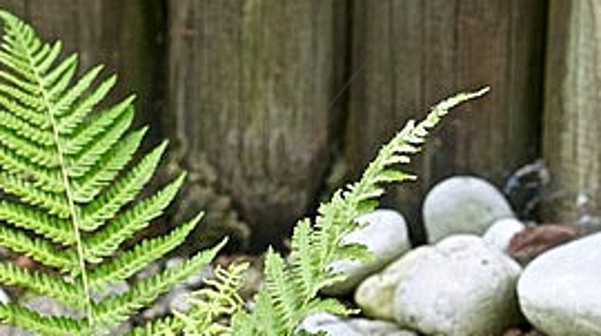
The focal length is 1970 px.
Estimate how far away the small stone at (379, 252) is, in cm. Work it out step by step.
Endpoints: (325, 289), (408, 229)
Actual span: about 16.1 cm
Span in the image = sqrt((408 - 325)^2 + (289 - 229)^2) = 102 px
Depth = focal length * actual span / span in the image = 1970 * 16.1 / 102 = 311.0 cm
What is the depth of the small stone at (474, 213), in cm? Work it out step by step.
Endpoints: (421, 216), (507, 200)
Actual span: about 13.9 cm
Span in the image = sqrt((507 - 421)^2 + (216 - 200)^2) = 87 px
Depth = focal length * actual span / span in the image = 1970 * 13.9 / 87 = 314.7 cm
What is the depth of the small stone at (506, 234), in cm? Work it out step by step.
Endpoints: (514, 218), (492, 247)
Actual span: about 5.8 cm
Span in the image = sqrt((514 - 492)^2 + (247 - 218)^2) = 36 px
Depth = focal length * actual span / span in the image = 1970 * 5.8 / 36 = 317.4 cm
